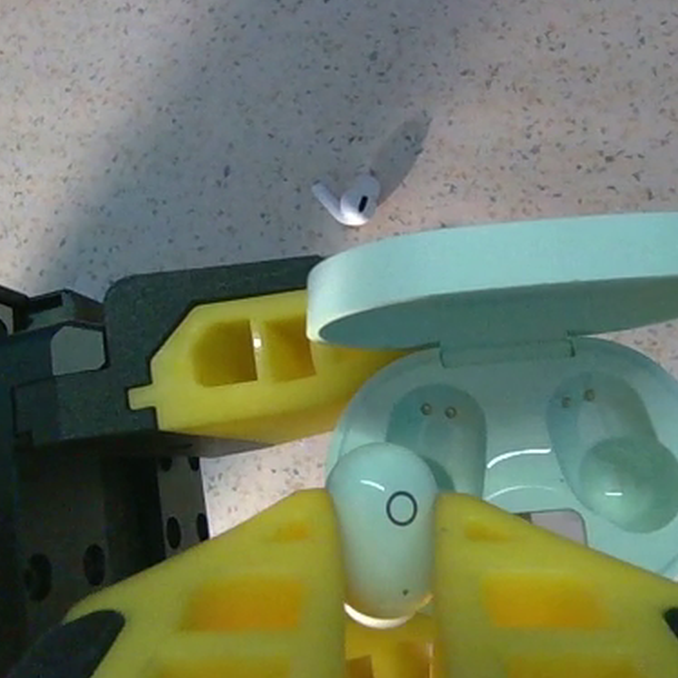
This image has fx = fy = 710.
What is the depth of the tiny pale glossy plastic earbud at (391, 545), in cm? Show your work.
True size ≈ 2.2 cm
Edge pixels: (374, 445), (405, 620)
Size in the image = √((405 - 374)² + (620 - 445)²) = 178 px
Distance from the camera = focal length · true size / size in the image = 710 · 2.2 / 178 = 8.8 cm
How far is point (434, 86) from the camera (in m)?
0.306
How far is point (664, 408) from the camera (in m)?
0.108
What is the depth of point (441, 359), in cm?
11.1
